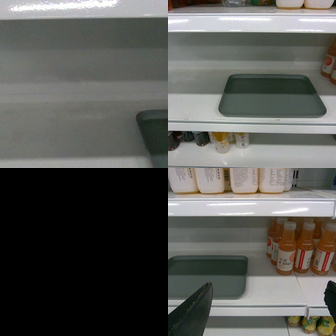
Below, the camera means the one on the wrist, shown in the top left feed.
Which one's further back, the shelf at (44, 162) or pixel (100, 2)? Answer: the shelf at (44, 162)
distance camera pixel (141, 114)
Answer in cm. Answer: 61.6 cm
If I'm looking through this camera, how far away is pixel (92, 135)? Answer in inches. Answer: 22.7 in
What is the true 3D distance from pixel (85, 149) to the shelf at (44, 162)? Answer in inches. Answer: 3.0 in
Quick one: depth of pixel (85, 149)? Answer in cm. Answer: 53.6 cm
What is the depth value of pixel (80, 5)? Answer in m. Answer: 0.250 m
